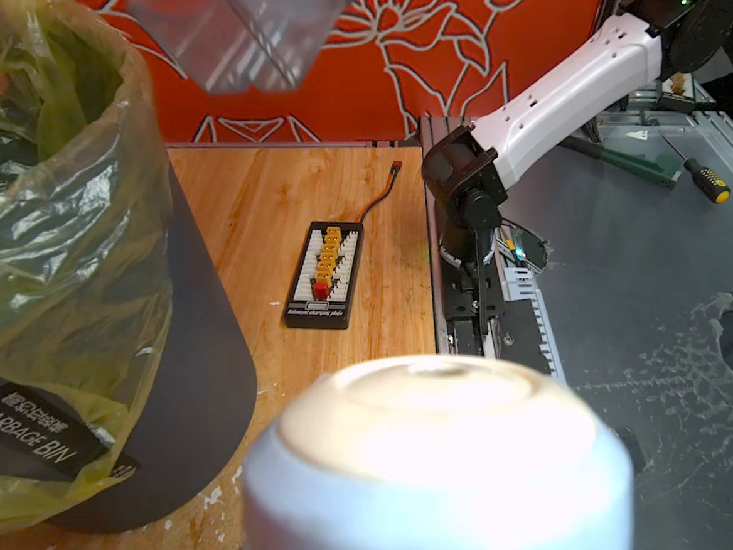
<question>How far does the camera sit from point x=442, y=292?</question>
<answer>49.3 cm</answer>
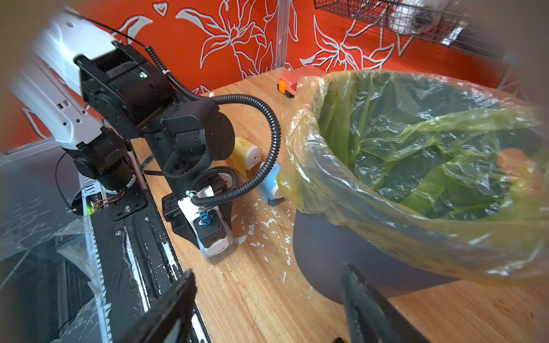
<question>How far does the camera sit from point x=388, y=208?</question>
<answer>12.3 cm</answer>
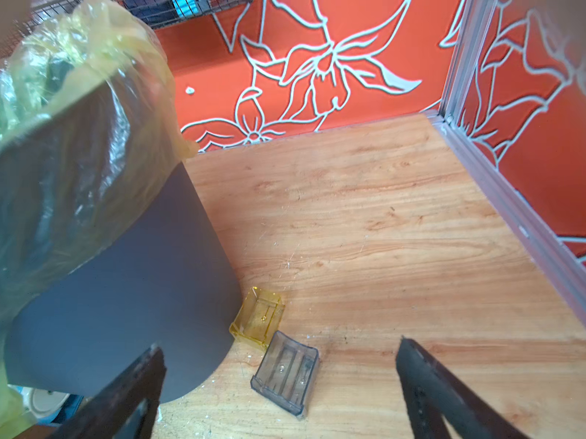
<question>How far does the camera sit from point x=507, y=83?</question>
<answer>42.9 cm</answer>
